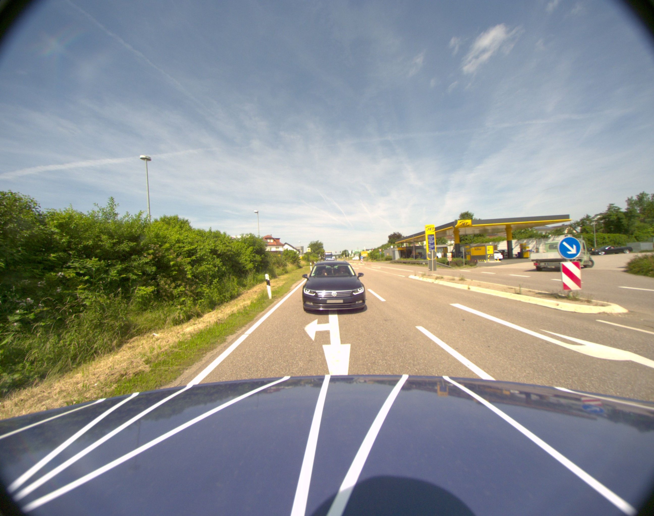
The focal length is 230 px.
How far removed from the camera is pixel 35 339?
3.93m

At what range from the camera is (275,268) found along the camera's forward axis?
23.2 metres

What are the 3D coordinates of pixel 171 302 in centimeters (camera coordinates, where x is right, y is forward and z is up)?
(-562, 823, -149)

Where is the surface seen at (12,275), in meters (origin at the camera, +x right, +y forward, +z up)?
(-6.60, 4.80, -0.32)

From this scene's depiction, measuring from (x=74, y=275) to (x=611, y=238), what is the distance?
70090mm

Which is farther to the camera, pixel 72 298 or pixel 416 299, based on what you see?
pixel 416 299

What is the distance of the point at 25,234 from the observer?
17.8 ft

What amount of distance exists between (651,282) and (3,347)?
21728 millimetres

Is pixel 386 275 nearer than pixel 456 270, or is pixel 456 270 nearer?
pixel 386 275

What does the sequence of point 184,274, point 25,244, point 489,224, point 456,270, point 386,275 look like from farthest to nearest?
point 489,224 > point 456,270 > point 386,275 > point 184,274 > point 25,244

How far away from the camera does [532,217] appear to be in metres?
32.4

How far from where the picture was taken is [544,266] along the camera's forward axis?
1594 centimetres

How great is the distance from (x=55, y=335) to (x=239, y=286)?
28.8 feet

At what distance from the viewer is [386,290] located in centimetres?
1136

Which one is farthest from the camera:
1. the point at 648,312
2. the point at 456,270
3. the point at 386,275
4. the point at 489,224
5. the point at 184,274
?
the point at 489,224

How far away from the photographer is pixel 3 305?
14.2 ft

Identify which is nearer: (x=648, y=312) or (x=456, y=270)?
(x=648, y=312)

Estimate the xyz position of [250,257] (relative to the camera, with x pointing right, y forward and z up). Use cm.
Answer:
(-593, 1754, 27)

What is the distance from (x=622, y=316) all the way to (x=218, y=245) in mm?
15081

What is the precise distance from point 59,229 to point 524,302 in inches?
512

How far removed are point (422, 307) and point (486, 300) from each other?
96.0 inches

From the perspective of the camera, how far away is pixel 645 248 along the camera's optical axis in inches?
1649

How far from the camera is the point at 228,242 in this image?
1363 cm
